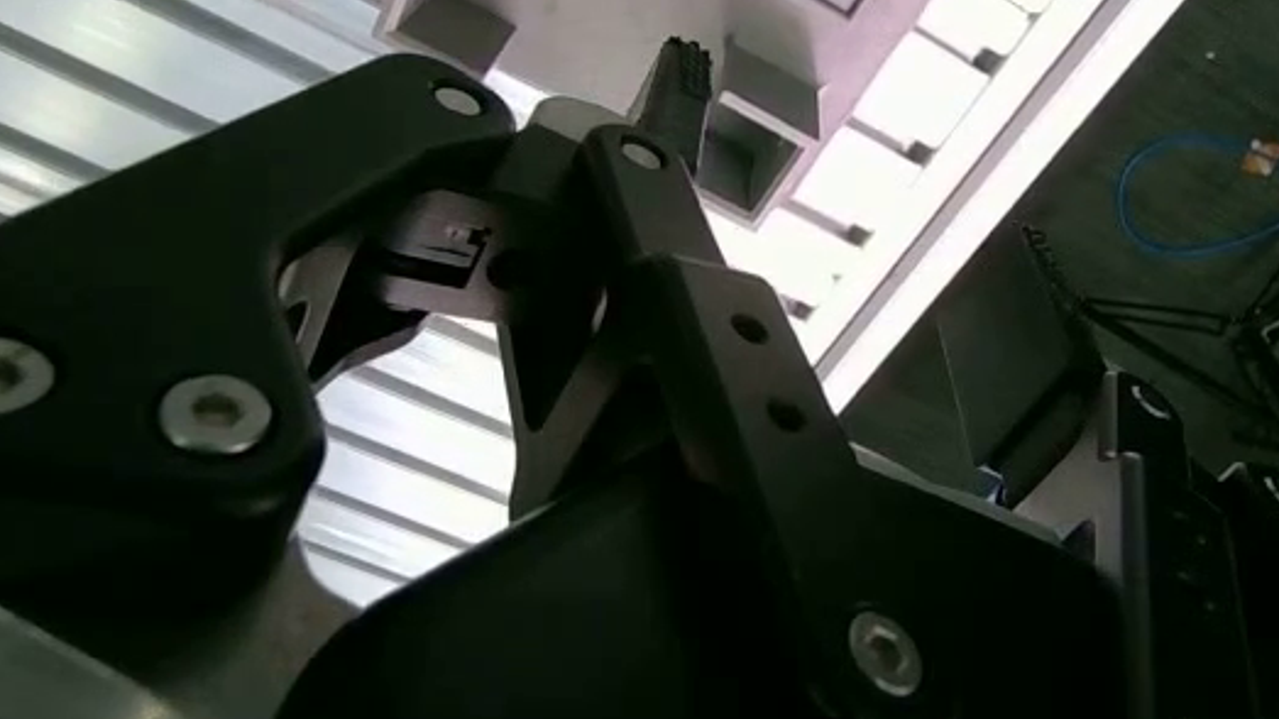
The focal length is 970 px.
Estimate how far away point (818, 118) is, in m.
0.30
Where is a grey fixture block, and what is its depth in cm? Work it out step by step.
Pixel: (769, 123)
Opposite edges: (740, 219), (778, 70)
Span in pixels = sqrt((778 - 740)^2 + (219 - 70)^2) = 154 px
Real span ≈ 4.9 cm
Depth = focal length * real span / span in pixels = 970 * 4.9 / 154 = 30.9 cm
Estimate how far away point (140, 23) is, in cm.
31.8
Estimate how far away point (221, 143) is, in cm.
8.4
